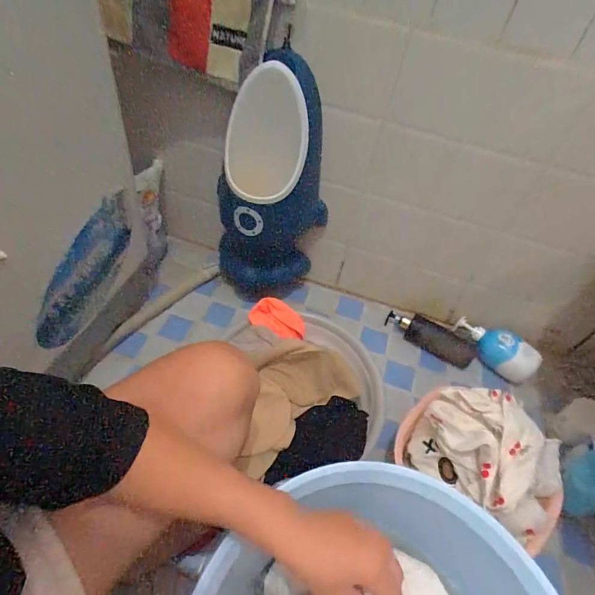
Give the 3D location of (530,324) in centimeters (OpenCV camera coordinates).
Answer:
(58.6, 6.9, 97.4)

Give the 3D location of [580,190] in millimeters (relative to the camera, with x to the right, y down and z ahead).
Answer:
(552, -210, 758)

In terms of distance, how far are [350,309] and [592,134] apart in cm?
60.6

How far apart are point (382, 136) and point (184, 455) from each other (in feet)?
2.153

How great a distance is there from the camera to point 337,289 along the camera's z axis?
3.494 ft

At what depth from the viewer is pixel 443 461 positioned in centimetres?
66.3

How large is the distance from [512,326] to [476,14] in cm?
69.5

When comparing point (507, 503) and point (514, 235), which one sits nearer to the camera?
point (507, 503)

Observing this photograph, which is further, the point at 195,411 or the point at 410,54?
the point at 410,54

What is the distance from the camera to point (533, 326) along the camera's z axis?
974 millimetres

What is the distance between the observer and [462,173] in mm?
794

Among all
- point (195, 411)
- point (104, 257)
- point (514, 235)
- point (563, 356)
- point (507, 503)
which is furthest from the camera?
point (563, 356)

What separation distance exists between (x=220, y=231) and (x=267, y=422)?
555mm

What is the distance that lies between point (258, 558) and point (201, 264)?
0.706m

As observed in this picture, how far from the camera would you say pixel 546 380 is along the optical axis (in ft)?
3.362

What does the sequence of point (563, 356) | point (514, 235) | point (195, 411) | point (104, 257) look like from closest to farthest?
point (195, 411)
point (104, 257)
point (514, 235)
point (563, 356)

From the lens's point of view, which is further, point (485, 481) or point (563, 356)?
point (563, 356)

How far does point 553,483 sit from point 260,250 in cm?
79.3

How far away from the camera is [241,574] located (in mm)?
473

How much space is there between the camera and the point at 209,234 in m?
1.023

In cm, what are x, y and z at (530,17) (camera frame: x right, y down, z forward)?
(36.4, -43.8, 60.7)

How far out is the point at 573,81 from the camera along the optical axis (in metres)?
0.657

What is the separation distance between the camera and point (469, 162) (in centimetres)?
77.0
